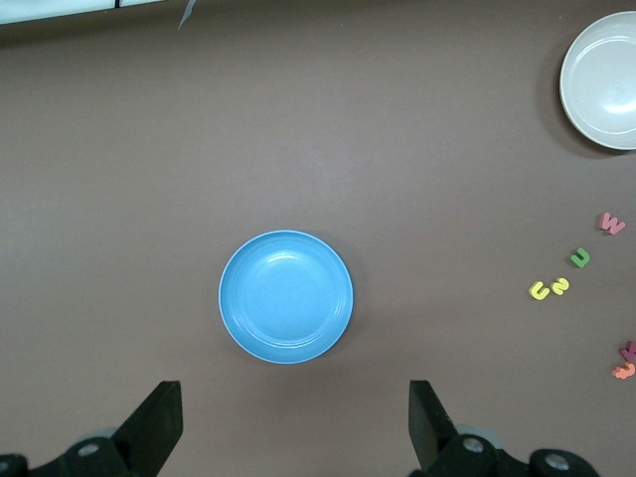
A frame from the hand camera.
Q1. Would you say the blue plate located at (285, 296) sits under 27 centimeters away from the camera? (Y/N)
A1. N

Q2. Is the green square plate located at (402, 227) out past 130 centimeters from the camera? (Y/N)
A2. No green square plate visible

